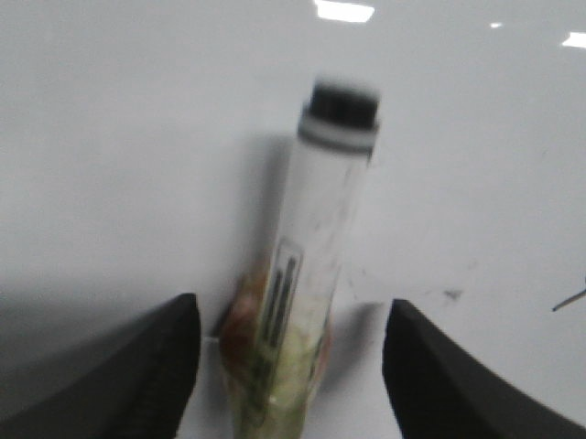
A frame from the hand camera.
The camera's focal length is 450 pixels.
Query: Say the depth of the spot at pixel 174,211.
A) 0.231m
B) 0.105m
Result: B)
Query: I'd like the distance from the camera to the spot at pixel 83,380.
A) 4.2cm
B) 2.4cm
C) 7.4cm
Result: C)
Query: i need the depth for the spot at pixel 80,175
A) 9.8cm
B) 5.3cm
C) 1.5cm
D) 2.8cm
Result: A)
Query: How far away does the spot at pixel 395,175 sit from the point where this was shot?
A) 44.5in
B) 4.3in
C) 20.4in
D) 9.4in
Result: B)
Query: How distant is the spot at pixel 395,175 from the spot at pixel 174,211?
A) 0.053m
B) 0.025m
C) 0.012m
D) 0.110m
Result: A)
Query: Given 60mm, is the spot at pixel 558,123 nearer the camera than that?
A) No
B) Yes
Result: A)
